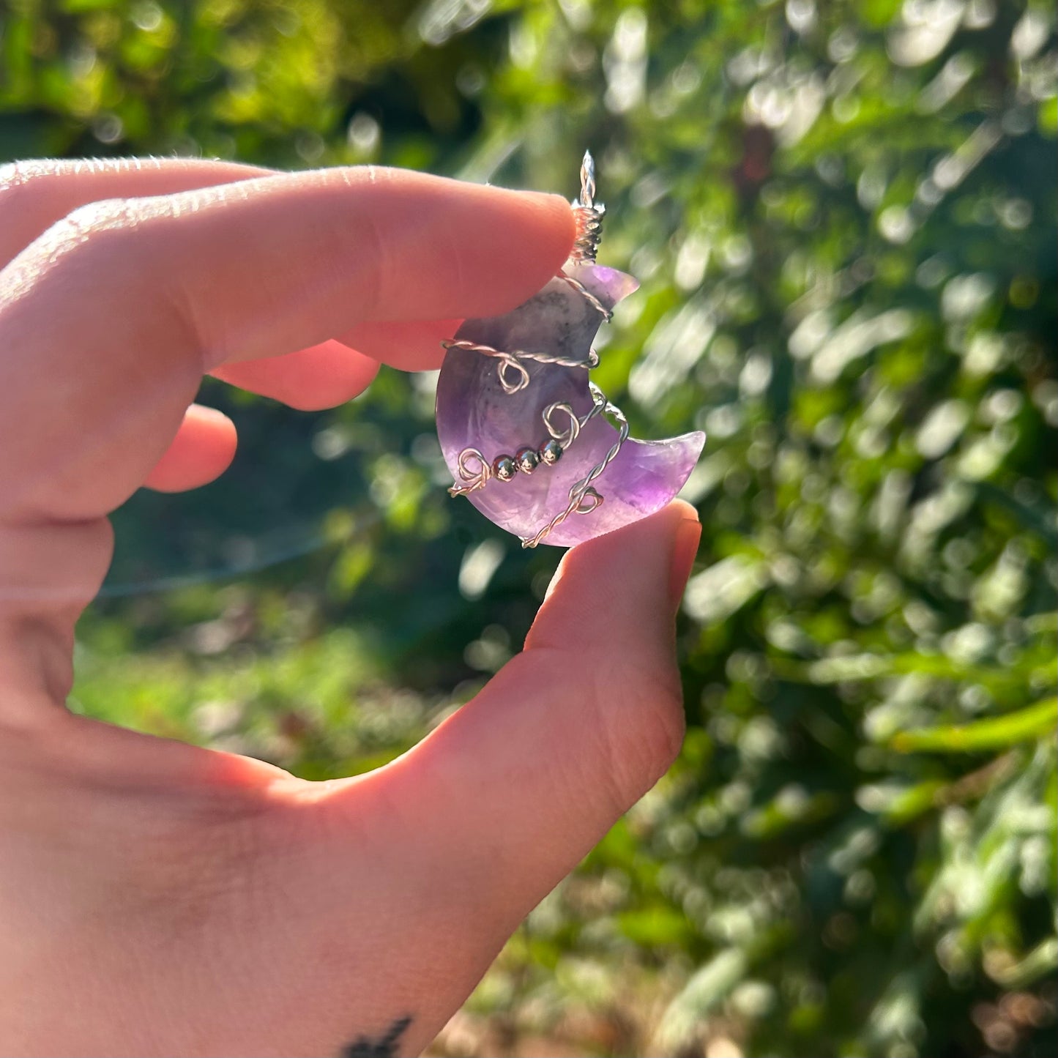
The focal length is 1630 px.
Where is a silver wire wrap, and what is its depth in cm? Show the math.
Pixel: (520, 380)
Endpoints: (523, 545), (591, 154)
Span in the image = √((591 - 523)² + (545 - 154)²) = 397 px
Actual span ≈ 4.5 cm
Distance from the camera = focal length × actual span / span in the image = 1630 × 4.5 / 397 = 18.5 cm
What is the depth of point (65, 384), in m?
0.162
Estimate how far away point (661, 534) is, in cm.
18.5
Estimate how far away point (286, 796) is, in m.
0.170
